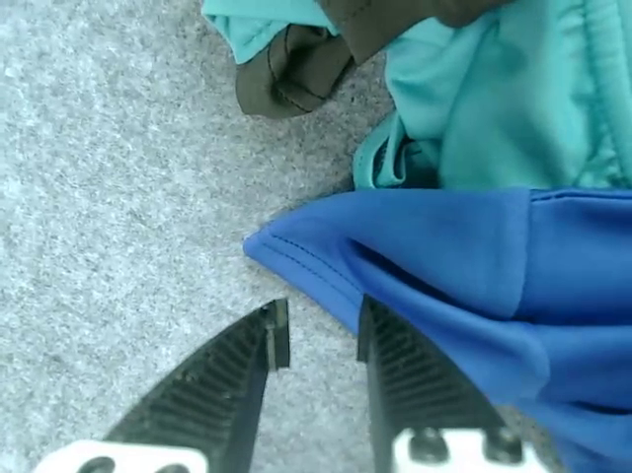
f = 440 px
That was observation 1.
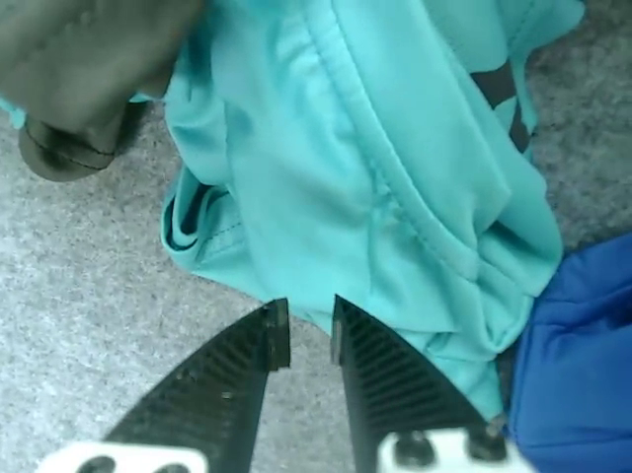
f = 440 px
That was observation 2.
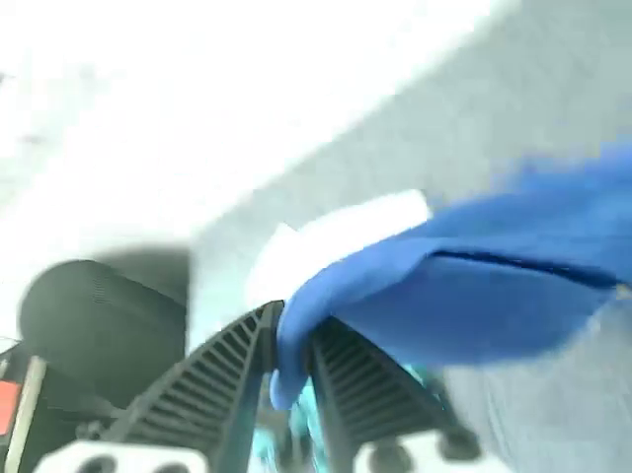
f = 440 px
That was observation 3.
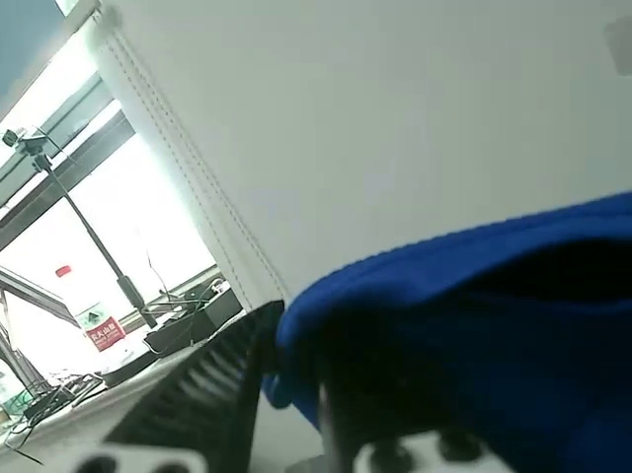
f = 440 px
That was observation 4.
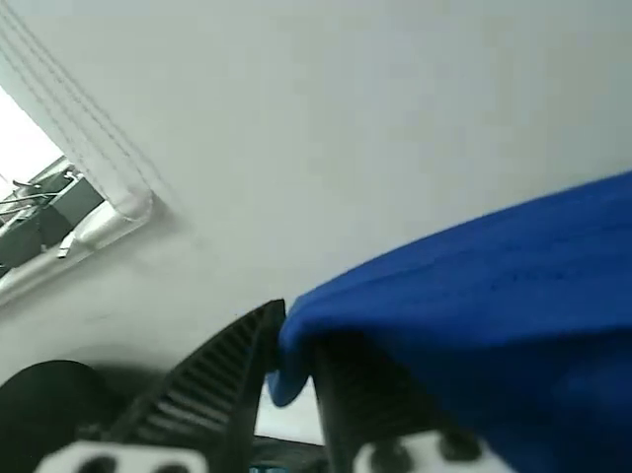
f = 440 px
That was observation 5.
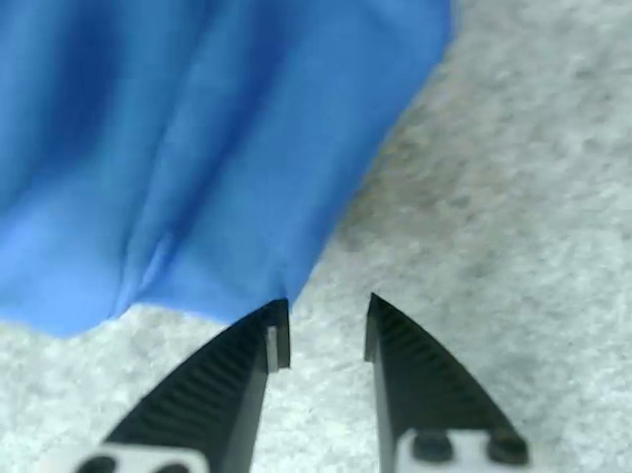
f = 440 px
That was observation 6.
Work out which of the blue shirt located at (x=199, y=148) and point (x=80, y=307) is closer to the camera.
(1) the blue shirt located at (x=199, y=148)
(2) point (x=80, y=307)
(1) the blue shirt located at (x=199, y=148)
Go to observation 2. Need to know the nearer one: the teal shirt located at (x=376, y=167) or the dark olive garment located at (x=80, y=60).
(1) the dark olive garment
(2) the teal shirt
(1) the dark olive garment
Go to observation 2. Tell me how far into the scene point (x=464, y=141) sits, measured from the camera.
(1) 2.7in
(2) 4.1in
(2) 4.1in
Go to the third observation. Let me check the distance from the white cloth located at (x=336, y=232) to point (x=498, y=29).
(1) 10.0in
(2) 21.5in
(1) 10.0in
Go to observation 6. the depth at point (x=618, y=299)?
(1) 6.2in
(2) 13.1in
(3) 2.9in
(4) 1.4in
(1) 6.2in
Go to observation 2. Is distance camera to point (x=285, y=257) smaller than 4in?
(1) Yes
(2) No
(2) No
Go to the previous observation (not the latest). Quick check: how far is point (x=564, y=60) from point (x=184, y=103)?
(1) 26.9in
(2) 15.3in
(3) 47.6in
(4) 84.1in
(2) 15.3in
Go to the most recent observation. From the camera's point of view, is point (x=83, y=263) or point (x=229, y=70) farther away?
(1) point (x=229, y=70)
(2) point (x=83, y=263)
(2) point (x=83, y=263)
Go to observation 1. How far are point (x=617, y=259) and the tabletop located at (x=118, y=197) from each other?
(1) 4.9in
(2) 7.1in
(2) 7.1in
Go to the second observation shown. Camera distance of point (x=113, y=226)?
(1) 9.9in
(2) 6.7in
(2) 6.7in
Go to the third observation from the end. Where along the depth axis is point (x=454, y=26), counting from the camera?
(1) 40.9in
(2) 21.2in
(2) 21.2in
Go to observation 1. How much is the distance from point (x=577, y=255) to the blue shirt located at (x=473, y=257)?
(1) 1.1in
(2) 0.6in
(1) 1.1in
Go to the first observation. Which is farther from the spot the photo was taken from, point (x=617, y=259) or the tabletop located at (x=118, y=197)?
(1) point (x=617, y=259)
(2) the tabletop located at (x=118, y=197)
(2) the tabletop located at (x=118, y=197)
